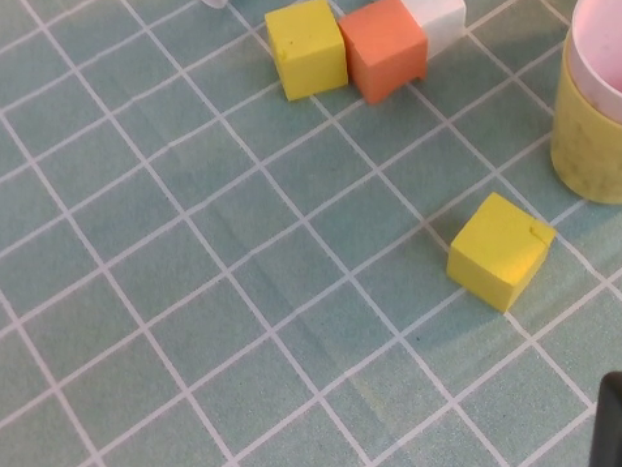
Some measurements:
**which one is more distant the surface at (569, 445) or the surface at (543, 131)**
The surface at (543, 131)

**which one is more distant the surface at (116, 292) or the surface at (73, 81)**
The surface at (73, 81)

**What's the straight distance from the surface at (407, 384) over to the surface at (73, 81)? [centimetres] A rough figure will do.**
About 26 cm

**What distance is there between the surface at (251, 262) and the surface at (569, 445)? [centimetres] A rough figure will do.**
About 17 cm

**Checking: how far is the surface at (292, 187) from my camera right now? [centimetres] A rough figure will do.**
About 42 cm

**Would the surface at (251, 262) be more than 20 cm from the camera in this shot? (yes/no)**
Yes

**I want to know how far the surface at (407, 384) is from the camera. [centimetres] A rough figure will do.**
About 37 cm

